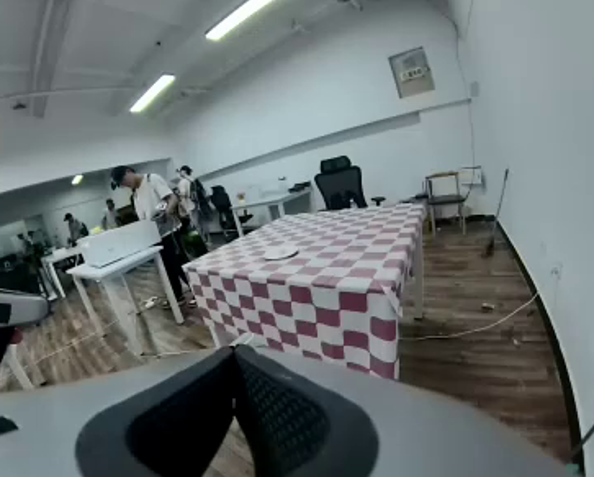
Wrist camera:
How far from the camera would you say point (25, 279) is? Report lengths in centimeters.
Estimated at 202.5 centimeters.
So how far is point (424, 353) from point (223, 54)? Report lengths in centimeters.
440.9 centimeters or so.
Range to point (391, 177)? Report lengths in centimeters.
It's roughly 331.6 centimeters from the lens.
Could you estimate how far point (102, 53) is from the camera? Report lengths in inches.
The depth is 86.0 inches.
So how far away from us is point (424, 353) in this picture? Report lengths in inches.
51.9 inches, roughly.
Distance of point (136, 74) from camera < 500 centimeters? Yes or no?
Yes.
